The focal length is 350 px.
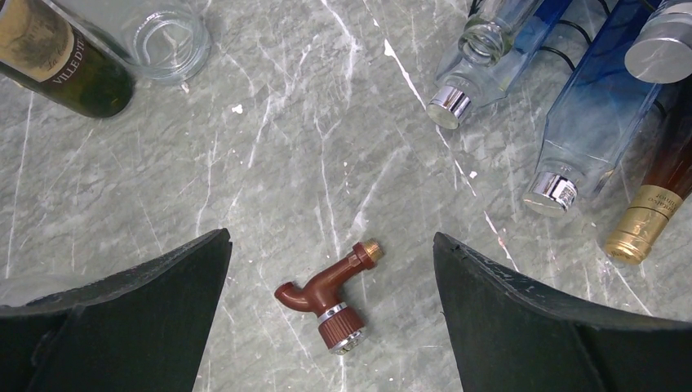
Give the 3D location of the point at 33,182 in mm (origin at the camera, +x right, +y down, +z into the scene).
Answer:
(-354, -18, 397)

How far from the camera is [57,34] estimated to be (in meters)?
0.306

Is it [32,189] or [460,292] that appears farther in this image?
[32,189]

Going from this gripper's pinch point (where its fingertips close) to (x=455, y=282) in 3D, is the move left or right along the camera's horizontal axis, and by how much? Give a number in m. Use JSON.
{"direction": "right", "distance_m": 0.044}

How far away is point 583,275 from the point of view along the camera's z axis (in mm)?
320

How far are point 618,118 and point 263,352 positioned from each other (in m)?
0.358

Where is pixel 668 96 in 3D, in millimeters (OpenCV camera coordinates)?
(302, -95, 325)

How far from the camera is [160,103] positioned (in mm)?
400

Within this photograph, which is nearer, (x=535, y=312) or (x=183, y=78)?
(x=535, y=312)

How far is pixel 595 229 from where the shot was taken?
327mm

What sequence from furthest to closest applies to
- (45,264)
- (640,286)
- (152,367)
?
(45,264) → (640,286) → (152,367)

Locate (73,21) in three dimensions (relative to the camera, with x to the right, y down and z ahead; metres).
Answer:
(-0.265, -0.172, 0.339)

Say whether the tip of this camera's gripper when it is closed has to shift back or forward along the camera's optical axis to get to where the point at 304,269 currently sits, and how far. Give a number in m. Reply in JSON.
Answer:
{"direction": "forward", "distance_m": 0.197}

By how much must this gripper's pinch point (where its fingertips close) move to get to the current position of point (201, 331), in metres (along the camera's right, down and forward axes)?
(-0.044, 0.029, -0.027)

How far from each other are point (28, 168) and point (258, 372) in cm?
35.3

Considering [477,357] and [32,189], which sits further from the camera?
[32,189]

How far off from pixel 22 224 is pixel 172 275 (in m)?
0.422

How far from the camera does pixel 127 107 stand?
1.324 ft

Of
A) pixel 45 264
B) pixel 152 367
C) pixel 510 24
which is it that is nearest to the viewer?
pixel 152 367

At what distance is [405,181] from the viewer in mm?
354

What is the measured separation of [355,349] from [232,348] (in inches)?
4.67

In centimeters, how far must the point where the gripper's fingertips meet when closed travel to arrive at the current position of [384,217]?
20.5

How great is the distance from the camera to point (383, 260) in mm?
341

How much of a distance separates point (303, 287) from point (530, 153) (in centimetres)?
26.0

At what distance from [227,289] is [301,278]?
0.250ft

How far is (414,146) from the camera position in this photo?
1.181 ft

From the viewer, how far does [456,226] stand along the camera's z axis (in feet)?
1.116
